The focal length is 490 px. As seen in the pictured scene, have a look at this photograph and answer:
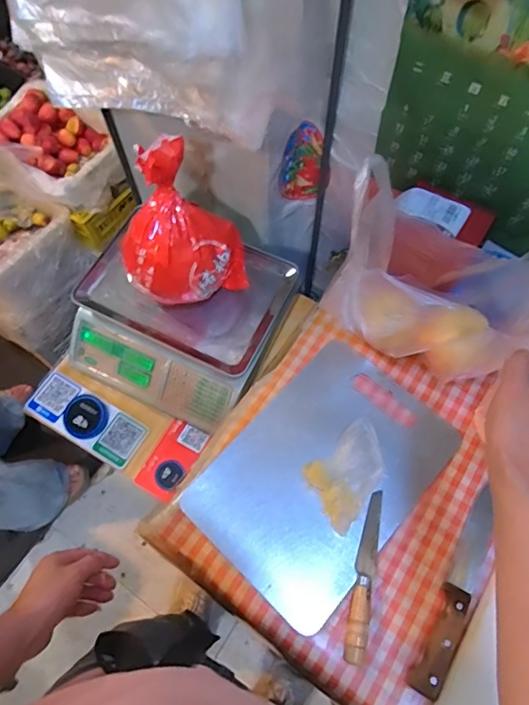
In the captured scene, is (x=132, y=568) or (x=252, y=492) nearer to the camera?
(x=252, y=492)

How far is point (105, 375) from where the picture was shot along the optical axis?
89.5 cm

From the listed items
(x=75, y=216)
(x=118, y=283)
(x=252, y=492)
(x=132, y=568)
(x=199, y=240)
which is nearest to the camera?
(x=252, y=492)

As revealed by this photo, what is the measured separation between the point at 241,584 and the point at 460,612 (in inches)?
10.29

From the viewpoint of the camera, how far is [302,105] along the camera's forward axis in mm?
755

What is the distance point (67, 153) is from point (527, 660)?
4.729ft

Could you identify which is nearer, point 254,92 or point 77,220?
point 254,92

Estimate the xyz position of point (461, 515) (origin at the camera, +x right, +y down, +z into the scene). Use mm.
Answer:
(257, 214, 639)

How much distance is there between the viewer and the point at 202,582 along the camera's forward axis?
620mm

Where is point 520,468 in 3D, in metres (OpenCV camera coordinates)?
(0.203, 0.092, 0.387)

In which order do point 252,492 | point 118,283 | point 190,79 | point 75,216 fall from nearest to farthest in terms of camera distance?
1. point 190,79
2. point 252,492
3. point 118,283
4. point 75,216

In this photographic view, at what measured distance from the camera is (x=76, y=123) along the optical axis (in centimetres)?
133.8

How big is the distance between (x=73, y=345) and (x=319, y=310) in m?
0.457

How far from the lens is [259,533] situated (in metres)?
0.632

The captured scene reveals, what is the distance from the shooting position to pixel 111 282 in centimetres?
86.3

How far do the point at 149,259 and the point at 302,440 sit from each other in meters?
0.346

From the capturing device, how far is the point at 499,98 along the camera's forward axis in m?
0.604

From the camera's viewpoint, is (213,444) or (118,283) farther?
(118,283)

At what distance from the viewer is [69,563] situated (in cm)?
53.6

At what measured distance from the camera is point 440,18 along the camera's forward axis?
1.897ft

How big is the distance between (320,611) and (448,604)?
0.501ft

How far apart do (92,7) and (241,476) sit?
588mm

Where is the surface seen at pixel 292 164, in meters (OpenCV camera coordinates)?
(0.049, -0.329, 0.850)
